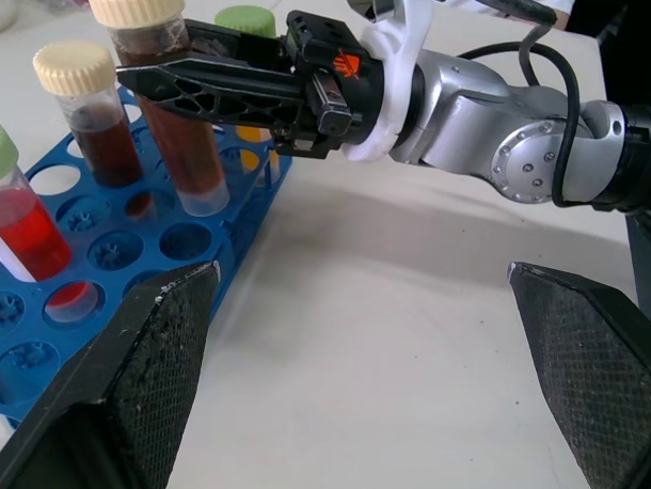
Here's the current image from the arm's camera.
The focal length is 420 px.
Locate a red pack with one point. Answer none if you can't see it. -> none
